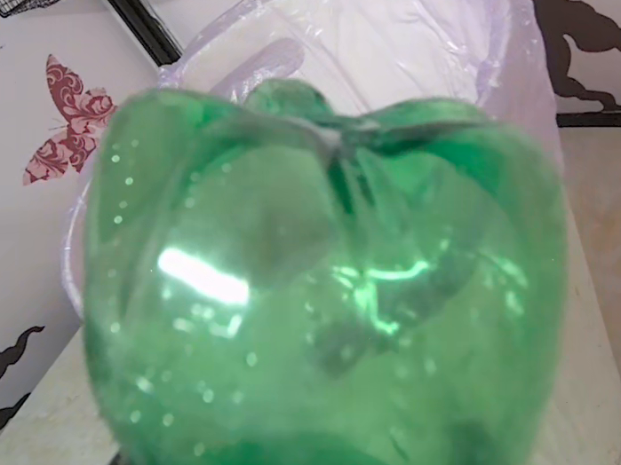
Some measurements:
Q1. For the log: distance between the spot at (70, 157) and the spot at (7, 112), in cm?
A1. roughly 10.7cm

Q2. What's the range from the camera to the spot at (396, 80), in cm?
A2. roughly 42.0cm

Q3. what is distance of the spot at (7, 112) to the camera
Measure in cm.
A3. roughly 79.6cm

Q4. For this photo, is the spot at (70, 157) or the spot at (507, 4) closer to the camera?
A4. the spot at (507, 4)

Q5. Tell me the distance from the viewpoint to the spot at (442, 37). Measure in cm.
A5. roughly 37.2cm

